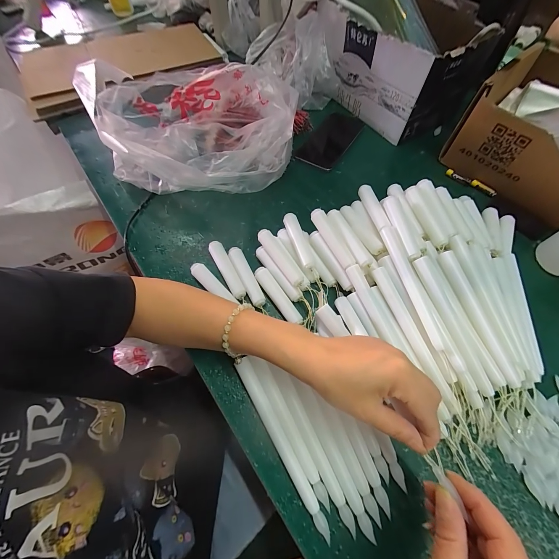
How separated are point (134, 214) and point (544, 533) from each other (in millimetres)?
600

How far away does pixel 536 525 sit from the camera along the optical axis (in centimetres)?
23.6

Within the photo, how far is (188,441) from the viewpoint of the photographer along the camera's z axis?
1.449ft

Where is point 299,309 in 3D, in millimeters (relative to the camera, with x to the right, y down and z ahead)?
(25, 38, 333)

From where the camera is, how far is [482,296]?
29.3 cm

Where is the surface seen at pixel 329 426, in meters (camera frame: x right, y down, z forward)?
(0.051, 0.149, 0.265)

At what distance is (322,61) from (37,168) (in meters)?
0.658

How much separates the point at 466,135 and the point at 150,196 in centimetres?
50.7

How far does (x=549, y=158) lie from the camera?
0.334m

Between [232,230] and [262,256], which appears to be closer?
[262,256]

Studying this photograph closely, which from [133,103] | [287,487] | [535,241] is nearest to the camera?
[287,487]

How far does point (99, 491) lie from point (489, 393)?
0.365 m

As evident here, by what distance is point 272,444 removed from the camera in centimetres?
26.4

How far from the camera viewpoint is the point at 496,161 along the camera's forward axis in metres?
0.393

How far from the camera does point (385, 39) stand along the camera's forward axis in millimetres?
382

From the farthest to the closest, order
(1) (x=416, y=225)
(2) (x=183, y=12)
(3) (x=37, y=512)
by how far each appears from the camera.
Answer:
(2) (x=183, y=12) → (1) (x=416, y=225) → (3) (x=37, y=512)

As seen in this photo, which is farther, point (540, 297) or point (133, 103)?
point (133, 103)

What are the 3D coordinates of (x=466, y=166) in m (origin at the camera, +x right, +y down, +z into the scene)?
(0.308, -0.187, 0.431)

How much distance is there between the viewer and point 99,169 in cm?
45.7

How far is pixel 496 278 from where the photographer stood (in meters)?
0.317

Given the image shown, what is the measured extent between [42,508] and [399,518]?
0.287 metres

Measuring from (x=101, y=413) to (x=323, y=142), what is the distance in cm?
63.7

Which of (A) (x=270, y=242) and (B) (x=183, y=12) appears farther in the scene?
(B) (x=183, y=12)
